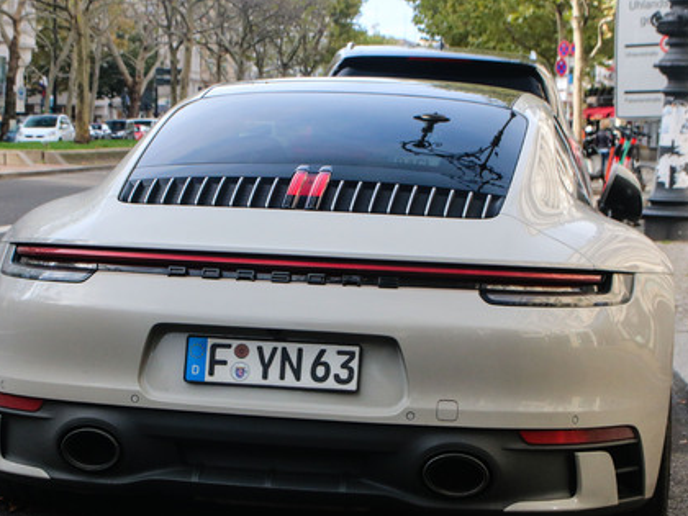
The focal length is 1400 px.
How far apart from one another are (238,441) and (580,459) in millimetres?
885

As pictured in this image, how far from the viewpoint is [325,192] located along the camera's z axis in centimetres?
389

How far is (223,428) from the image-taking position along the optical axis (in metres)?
3.52

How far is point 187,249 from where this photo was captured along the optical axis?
3583mm

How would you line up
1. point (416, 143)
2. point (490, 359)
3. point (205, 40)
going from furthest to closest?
point (205, 40) → point (416, 143) → point (490, 359)

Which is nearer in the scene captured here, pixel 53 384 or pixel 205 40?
pixel 53 384

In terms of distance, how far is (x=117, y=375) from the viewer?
11.7ft

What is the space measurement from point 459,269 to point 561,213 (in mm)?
623

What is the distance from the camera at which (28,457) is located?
3.73m

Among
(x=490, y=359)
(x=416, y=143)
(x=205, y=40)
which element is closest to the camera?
(x=490, y=359)

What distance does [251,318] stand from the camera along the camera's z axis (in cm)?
349

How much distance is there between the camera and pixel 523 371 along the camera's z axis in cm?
352

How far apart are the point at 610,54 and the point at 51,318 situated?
207ft

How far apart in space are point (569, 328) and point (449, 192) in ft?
1.92

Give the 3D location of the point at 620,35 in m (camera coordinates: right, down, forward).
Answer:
(3.66, -2.96, 18.82)

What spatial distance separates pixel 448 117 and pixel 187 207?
43.1 inches

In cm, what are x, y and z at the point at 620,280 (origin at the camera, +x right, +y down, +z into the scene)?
(73, 6, 374)

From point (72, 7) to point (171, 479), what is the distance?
135 feet

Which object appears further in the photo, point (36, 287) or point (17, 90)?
point (17, 90)

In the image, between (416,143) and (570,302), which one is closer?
(570,302)

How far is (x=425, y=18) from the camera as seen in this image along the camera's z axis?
66.7 meters

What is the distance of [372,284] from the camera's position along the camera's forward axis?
353cm

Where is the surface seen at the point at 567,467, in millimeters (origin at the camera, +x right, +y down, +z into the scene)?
(578, 542, 3639)
